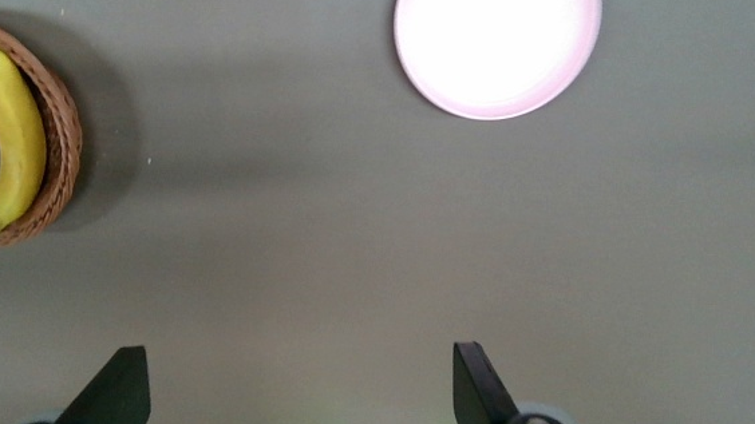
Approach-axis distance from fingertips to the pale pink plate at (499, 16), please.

about 36.8 centimeters

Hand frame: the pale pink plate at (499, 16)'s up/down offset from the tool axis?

up 16.4 centimeters

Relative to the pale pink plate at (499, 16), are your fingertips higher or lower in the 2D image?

lower

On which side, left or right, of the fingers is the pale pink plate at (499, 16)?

right

